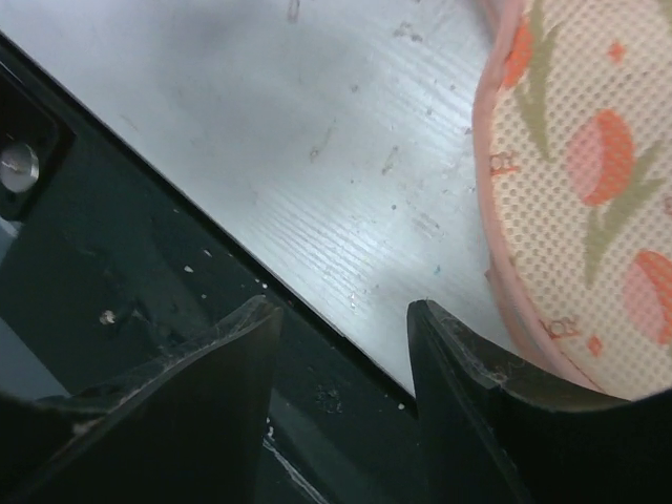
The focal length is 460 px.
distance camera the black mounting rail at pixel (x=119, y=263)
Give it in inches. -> 10.1 inches.
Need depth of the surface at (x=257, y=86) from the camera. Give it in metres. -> 0.228 metres.
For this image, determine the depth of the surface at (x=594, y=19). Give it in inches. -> 5.5 inches.
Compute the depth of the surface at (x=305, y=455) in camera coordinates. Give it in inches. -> 8.7 inches.
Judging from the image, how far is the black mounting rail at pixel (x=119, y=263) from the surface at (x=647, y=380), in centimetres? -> 25.1 centimetres.
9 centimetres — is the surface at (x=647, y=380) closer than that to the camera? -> No.
